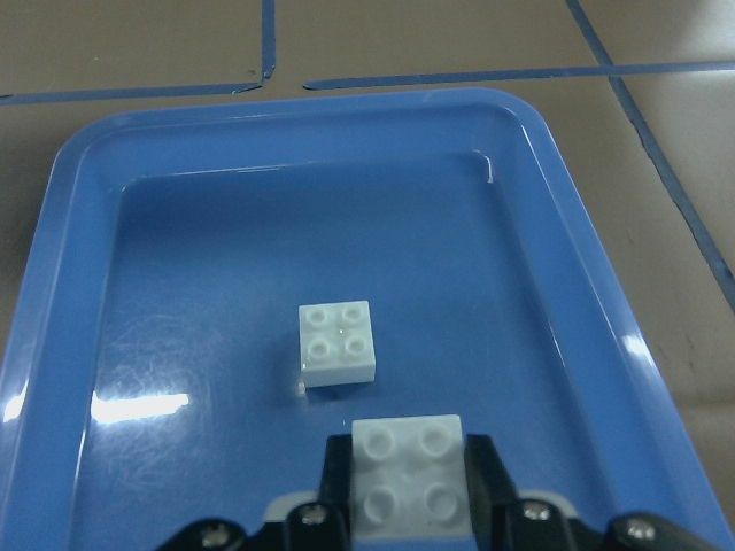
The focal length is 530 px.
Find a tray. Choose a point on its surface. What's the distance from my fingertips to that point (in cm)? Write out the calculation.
Where the fingertips would meet: pixel (410, 471), depth ≈ 16.0 cm
Tray: pixel (156, 410), depth ≈ 23.4 cm
Ahead = object depth - fingertip depth = 23.4 - 16.0 = 7.4 cm
Right of the fingertips ≈ -10.7 cm
Down from the fingertips ≈ 0.1 cm
Distance = √(ahead² + right² + down²) = √(7.4² + (-10.7)² + 0.1²) = 13.0 cm
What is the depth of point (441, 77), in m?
0.368
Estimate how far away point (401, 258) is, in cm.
28.1
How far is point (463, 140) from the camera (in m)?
0.321
